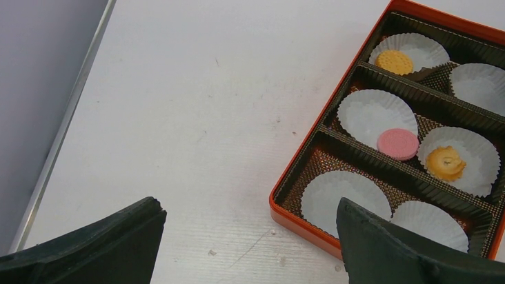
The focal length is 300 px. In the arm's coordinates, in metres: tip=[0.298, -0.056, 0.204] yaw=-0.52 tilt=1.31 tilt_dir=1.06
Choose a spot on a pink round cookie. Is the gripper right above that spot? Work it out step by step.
Pink round cookie: pixel (397, 143)
Where the gripper would land: (263, 257)
Offset right in the image ≈ 0.157 m
Offset up in the image ≈ 0.126 m
Image right, in the arm's axes = (cos(yaw), sin(yaw)) = (cos(-0.52), sin(-0.52)) = (0.868, -0.497)
Image up, in the arm's axes = (-sin(yaw), cos(yaw)) = (0.497, 0.868)
Move = offset right * image right + offset up * image up = 0.157 * (0.868, -0.497) + 0.126 * (0.497, 0.868) = (0.199, 0.031) m
Goal = tip + move = (0.298, -0.056) + (0.199, 0.031) = (0.497, -0.025) m
Distance to move = sqrt(0.199^2 + 0.031^2) = 0.201 m
Lined up (within 0.02 m)? 0.201 >= 0.02, so no
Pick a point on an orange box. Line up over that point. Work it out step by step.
Orange box: pixel (474, 43)
Where the gripper would land: (263, 257)
Offset right in the image ≈ 0.265 m
Offset up in the image ≈ 0.248 m
Image right, in the arm's axes = (cos(yaw), sin(yaw)) = (cos(-0.52), sin(-0.52)) = (0.868, -0.497)
Image up, in the arm's axes = (-sin(yaw), cos(yaw)) = (0.497, 0.868)
Move = offset right * image right + offset up * image up = 0.265 * (0.868, -0.497) + 0.248 * (0.497, 0.868) = (0.353, 0.084) m
Goal = tip + move = (0.298, -0.056) + (0.353, 0.084) = (0.651, 0.028) m
Distance to move = sqrt(0.353^2 + 0.084^2) = 0.363 m
Lined up already (within 0.02 m)? 0.363 >= 0.02, so no
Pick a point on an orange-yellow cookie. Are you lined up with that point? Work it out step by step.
Orange-yellow cookie: pixel (393, 60)
Where the gripper would land: (263, 257)
Offset right in the image ≈ 0.173 m
Offset up in the image ≈ 0.247 m
Image right, in the arm's axes = (cos(yaw), sin(yaw)) = (cos(-0.52), sin(-0.52)) = (0.868, -0.497)
Image up, in the arm's axes = (-sin(yaw), cos(yaw)) = (0.497, 0.868)
Move = offset right * image right + offset up * image up = 0.173 * (0.868, -0.497) + 0.247 * (0.497, 0.868) = (0.273, 0.128) m
Goal = tip + move = (0.298, -0.056) + (0.273, 0.128) = (0.571, 0.072) m
Distance to move = sqrt(0.273^2 + 0.128^2) = 0.302 m
Lined up (within 0.02 m)? 0.302 >= 0.02, so no
